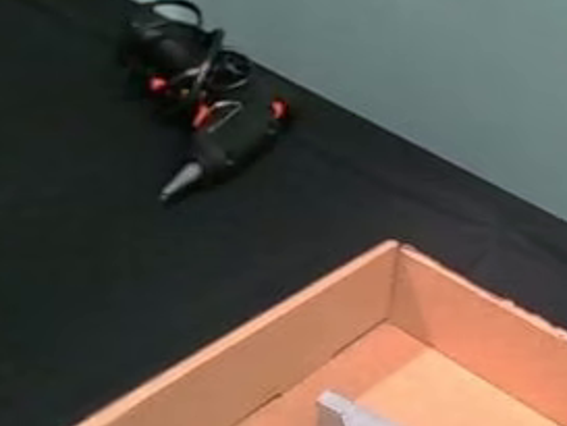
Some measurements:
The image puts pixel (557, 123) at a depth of 72.5 centimeters.
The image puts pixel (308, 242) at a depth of 40.1 centimeters.
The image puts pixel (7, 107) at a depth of 49.9 centimeters.
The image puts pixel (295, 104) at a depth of 52.6 centimeters.
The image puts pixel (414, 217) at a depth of 42.5 centimeters.
